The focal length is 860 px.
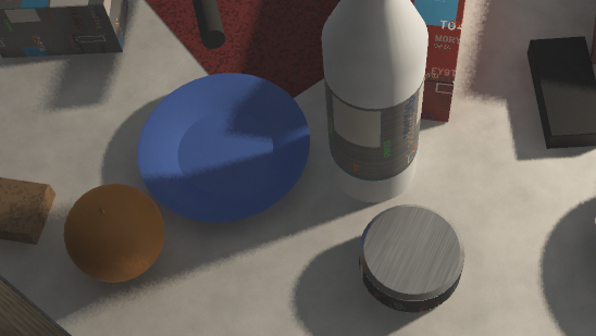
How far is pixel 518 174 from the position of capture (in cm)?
75.8

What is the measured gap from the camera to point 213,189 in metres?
0.766

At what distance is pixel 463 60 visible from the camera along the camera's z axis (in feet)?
2.696

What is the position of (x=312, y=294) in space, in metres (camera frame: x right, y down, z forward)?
(0.012, 0.105, 0.716)

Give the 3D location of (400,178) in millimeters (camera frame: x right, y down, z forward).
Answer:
(88, 9, 731)

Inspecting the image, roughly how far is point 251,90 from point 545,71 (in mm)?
271

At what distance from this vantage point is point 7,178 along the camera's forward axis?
2.520ft

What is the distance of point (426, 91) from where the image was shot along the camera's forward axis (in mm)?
752

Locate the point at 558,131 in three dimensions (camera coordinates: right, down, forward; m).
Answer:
(0.228, -0.032, 0.751)

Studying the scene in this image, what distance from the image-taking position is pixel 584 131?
2.458 ft

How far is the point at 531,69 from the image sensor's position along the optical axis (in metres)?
0.806

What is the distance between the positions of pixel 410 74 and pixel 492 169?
198 millimetres

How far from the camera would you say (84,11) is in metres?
0.799

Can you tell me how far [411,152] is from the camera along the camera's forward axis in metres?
0.709
